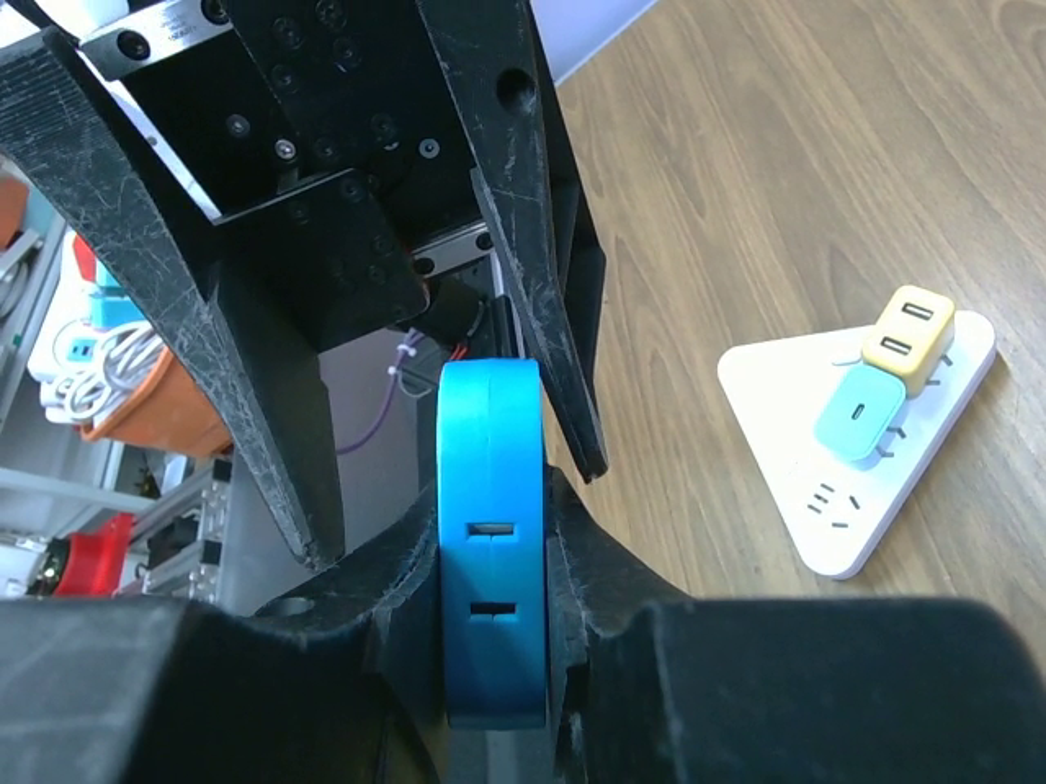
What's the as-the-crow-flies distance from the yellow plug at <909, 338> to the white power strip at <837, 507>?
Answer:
Straight line: 0.092 m.
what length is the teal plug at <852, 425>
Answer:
Probably 0.042 m.
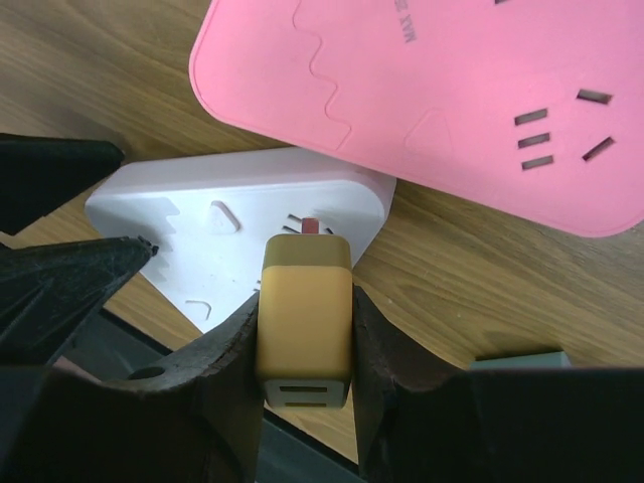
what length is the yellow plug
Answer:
Probably 0.062 m.
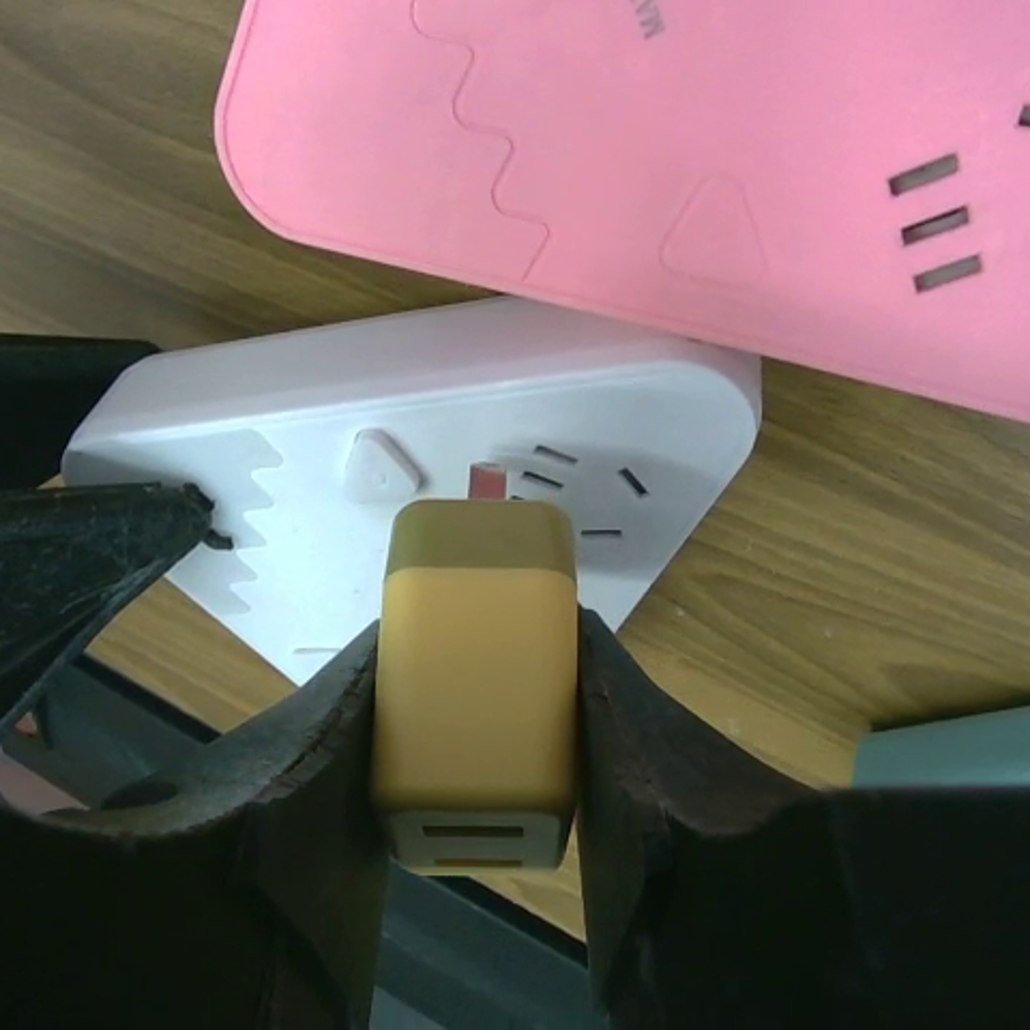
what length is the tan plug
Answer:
Probably 0.052 m.
